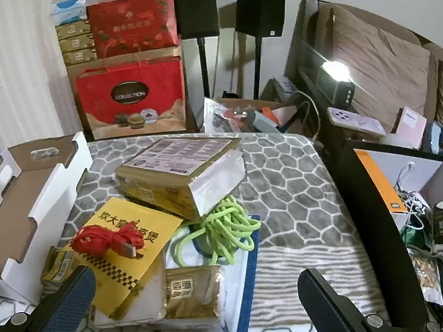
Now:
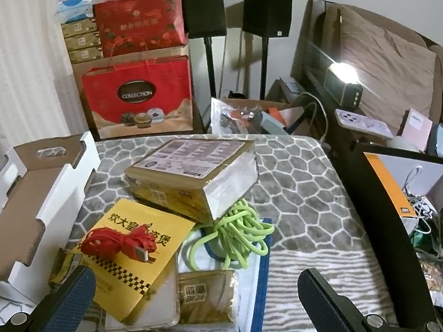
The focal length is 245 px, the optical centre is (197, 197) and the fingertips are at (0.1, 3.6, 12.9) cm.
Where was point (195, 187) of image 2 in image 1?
[181, 184]
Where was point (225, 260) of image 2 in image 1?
[212, 256]
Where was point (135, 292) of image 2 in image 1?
[124, 287]
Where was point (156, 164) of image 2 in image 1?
[145, 163]
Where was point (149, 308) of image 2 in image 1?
[137, 303]
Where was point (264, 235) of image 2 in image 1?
[250, 231]
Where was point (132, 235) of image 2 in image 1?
[120, 232]
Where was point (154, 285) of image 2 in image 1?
[142, 280]
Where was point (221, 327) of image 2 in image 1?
[207, 322]
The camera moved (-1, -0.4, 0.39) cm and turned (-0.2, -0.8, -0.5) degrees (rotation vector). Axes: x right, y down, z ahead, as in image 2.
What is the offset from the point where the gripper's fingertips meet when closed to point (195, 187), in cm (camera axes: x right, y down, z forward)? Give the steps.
Same point in image 1: (181, 184)
Lens distortion: too large to triangulate
Depth ≈ 21.7 cm
Right of the camera = (x - centre x) × depth / focal length = (195 - 197) × 21.7 / 245 = -0.2 cm
Down from the camera = (y - centre y) × depth / focal length = (187 - 197) × 21.7 / 245 = -0.9 cm
Offset = (right, down, depth) - fingertips = (-0.2, -0.9, 21.7) - (0.1, 3.6, 12.9) = (-0.3, -4.5, 8.8) cm
Between the fingers? no
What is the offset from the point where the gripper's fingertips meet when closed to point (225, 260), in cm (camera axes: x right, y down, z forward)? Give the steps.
Same point in image 1: (212, 256)
Lens distortion: too large to triangulate
Depth ≈ 23.3 cm
Right of the camera ≈ 2.8 cm
Down from the camera ≈ 6.2 cm
Offset = (right, down, depth) - fingertips = (2.8, 6.2, 23.3) - (0.1, 3.6, 12.9) = (2.7, 2.6, 10.4) cm
Between the fingers? no
